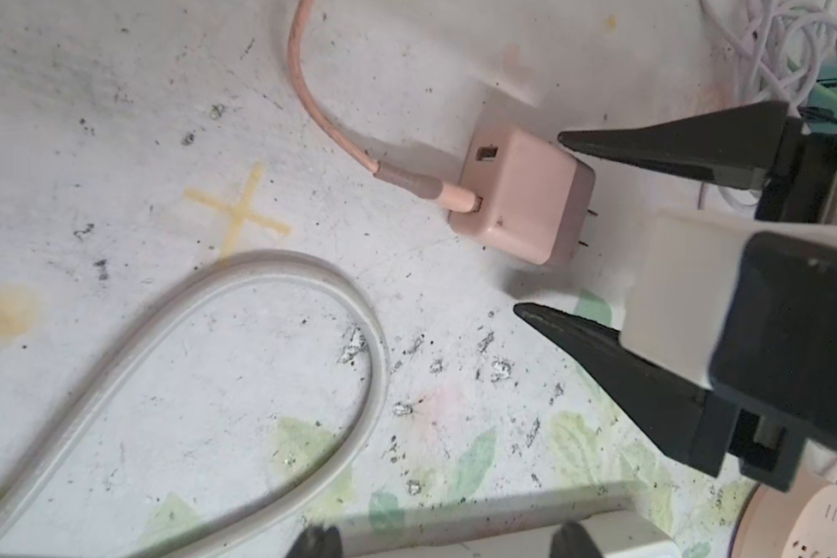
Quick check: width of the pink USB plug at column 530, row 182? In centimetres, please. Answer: approx. 5.0 cm
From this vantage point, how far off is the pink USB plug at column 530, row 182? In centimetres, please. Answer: approx. 20.9 cm
